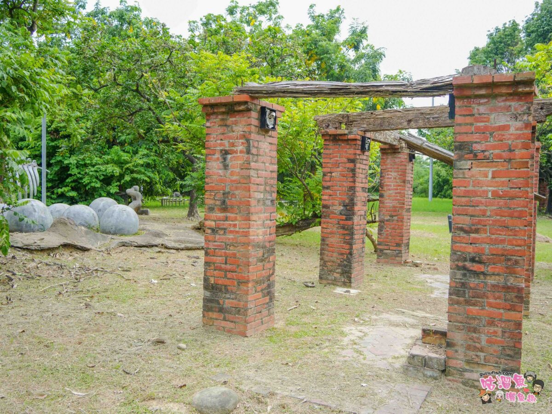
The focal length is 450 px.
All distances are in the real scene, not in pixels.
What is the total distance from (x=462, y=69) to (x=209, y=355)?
12.3ft

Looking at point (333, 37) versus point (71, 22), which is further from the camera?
point (333, 37)

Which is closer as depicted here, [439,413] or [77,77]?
[439,413]

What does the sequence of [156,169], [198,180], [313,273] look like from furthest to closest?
[156,169]
[198,180]
[313,273]

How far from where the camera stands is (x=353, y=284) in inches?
321

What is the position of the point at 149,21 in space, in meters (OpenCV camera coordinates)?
(-5.48, -8.04, 19.38)

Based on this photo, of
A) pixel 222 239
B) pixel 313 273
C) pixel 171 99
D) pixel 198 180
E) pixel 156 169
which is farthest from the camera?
pixel 156 169

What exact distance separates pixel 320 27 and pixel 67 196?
53.3 feet

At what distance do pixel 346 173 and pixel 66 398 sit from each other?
18.8 ft

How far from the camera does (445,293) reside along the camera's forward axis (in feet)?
26.5

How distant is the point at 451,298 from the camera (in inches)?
163

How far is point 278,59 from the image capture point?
18266mm

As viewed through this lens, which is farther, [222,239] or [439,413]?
[222,239]

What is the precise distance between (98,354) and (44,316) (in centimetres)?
167

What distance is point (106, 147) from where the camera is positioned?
69.7 ft

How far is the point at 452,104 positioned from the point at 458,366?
2477 millimetres

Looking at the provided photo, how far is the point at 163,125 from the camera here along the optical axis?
652 inches

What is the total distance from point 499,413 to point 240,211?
311 cm

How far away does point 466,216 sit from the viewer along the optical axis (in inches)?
160

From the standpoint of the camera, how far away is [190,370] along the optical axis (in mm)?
4238

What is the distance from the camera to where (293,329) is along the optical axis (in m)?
5.57

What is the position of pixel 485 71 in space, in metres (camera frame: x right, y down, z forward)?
(1.90, -1.23, 4.07)

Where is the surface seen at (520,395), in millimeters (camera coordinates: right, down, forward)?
(2082, 1609, 3822)
